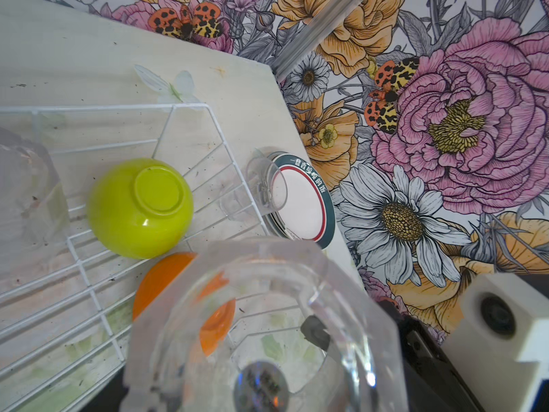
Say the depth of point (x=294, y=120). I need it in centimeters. 72.3 cm
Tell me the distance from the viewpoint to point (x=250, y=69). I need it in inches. 22.5 in
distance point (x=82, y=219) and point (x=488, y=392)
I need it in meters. 0.369 m
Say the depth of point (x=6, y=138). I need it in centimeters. 14.6 cm
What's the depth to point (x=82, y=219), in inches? 9.8 in
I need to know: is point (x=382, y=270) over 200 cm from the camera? Nope
